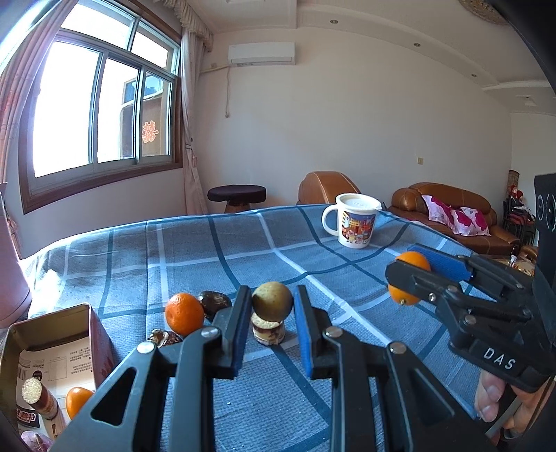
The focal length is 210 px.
Which one's further back, point (195, 305) or point (226, 310)?
point (195, 305)

Compute the depth of point (336, 353) in camera coordinates.
6.9 cm

Give me the range from the camera to point (333, 222).
47.2 cm

what is distance between point (195, 305) and point (336, 353)
17.0 cm

Work out how far point (365, 166) is from the camera's viewpoint.
226.7 cm

the depth at point (246, 117)?
218.1 cm

Tell me the distance from the viewpoint to point (161, 72).
139.5 cm

How far is point (161, 72) to point (246, 117)?
113.5 cm

